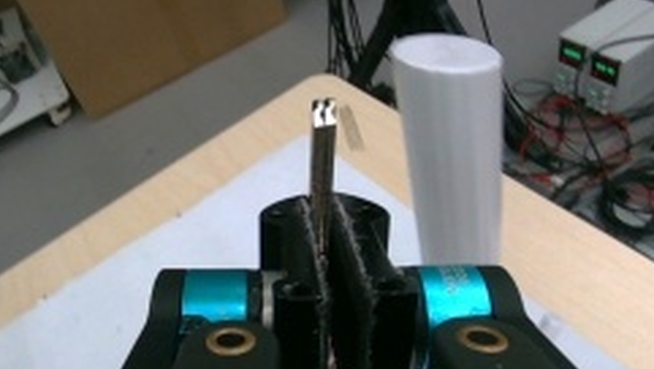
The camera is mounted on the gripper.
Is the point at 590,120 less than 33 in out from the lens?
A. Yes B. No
B

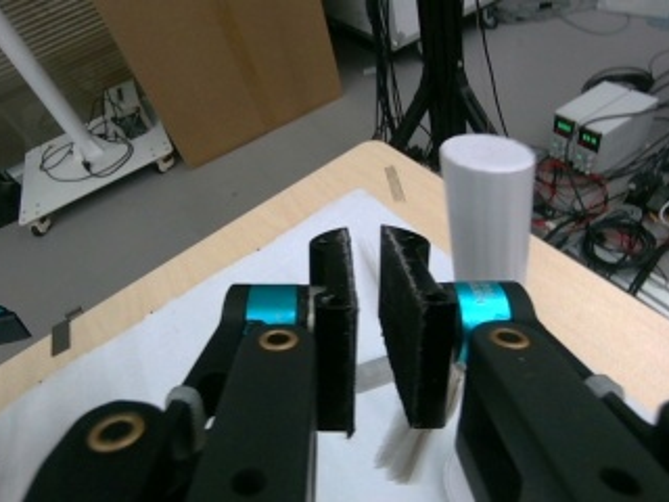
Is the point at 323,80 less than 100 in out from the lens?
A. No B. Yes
B

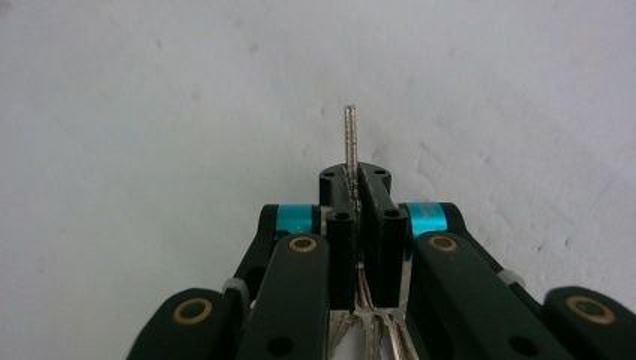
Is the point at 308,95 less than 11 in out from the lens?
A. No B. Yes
B

